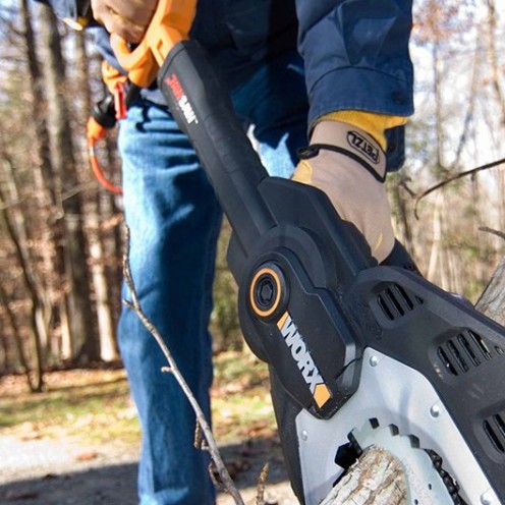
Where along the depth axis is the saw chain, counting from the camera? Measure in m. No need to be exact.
1.1 m.
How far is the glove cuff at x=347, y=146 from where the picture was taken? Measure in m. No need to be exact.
1.2 m.
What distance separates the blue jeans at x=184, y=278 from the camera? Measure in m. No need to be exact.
1.6 m.
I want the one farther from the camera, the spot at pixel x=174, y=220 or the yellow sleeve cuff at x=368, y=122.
The spot at pixel x=174, y=220.
